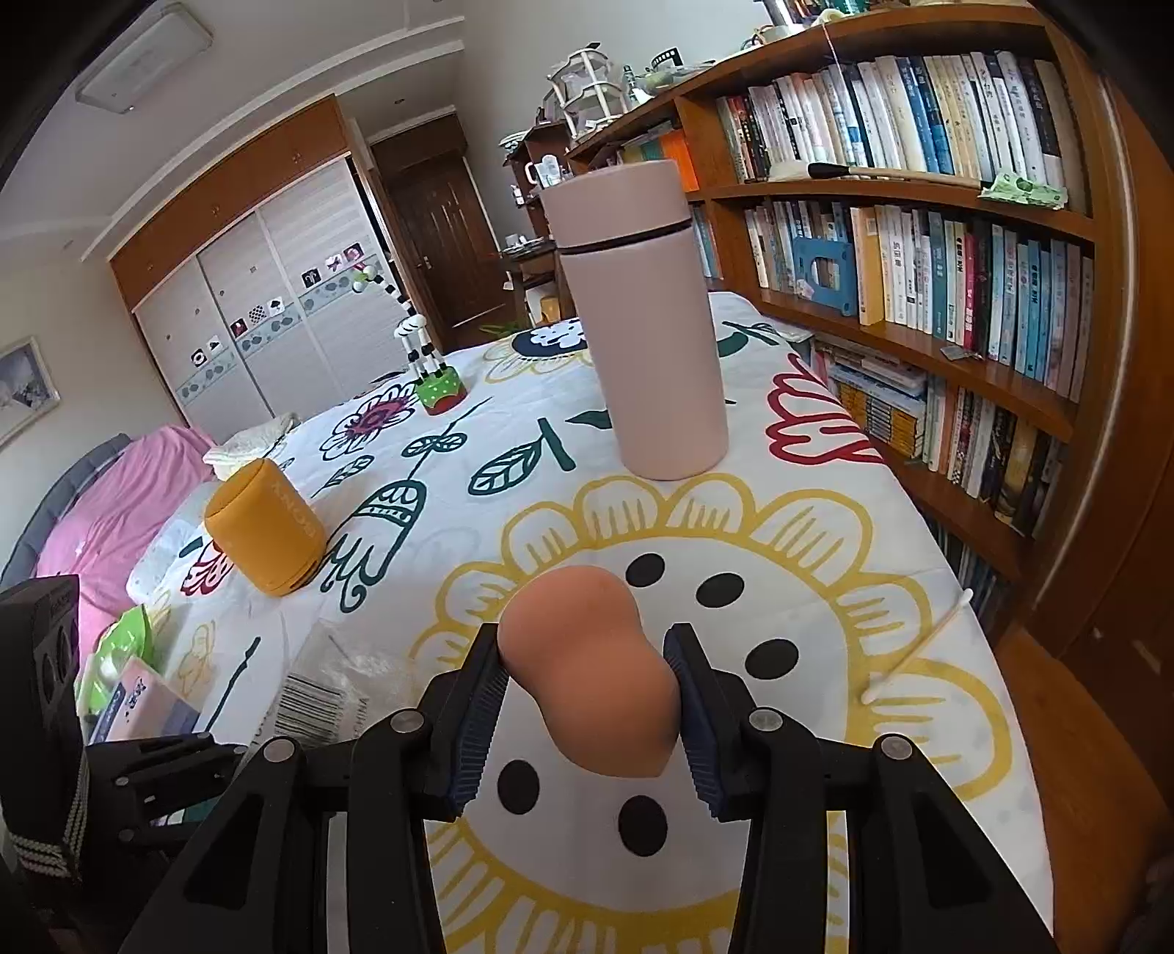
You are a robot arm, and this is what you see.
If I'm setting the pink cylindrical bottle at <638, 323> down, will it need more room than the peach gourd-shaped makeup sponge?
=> yes
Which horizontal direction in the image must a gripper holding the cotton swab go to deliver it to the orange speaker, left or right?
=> left
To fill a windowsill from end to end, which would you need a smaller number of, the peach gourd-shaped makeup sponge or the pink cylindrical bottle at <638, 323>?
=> the pink cylindrical bottle
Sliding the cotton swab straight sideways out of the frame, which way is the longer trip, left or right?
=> left
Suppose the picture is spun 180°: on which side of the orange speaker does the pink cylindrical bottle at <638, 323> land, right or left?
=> left
